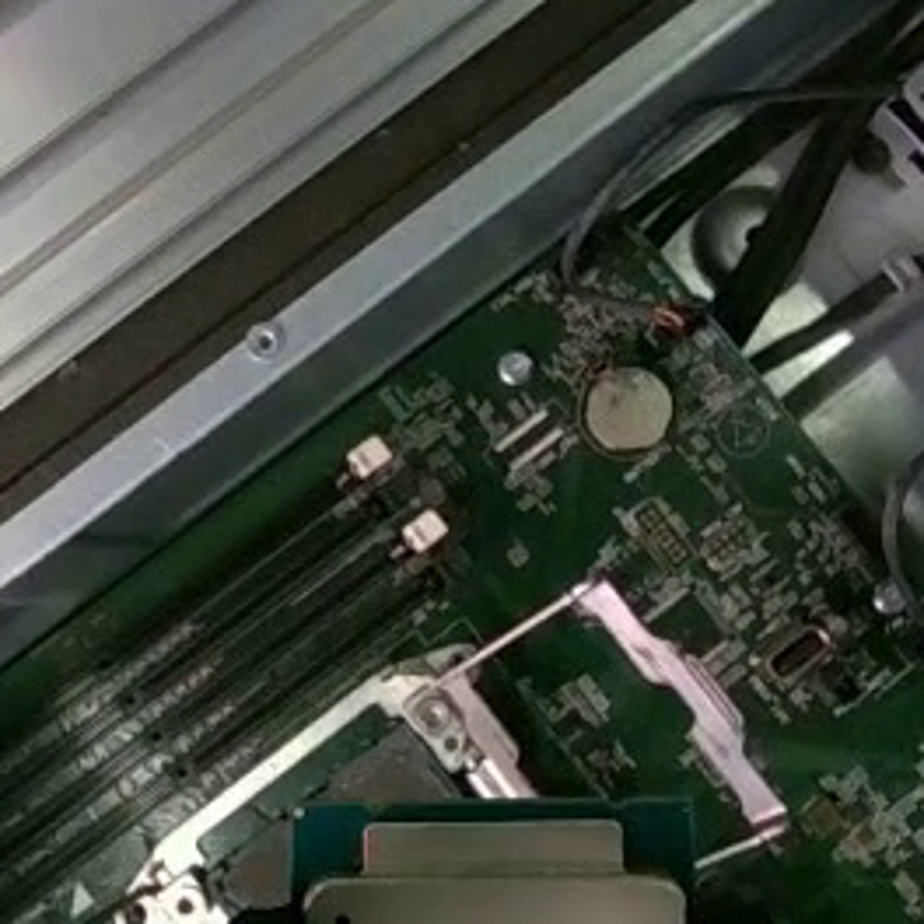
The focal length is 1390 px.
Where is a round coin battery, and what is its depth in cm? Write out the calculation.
Location: (628, 411)
Edge pixels: (582, 411), (673, 411)
Size in the image = 673 - 582 = 91 px
Real size ≈ 2.1 cm
Depth = focal length · real size / size in the image = 1390 · 2.1 / 91 = 32.1 cm
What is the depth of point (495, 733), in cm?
30.6
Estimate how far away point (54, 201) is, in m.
0.369
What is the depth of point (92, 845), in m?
0.317
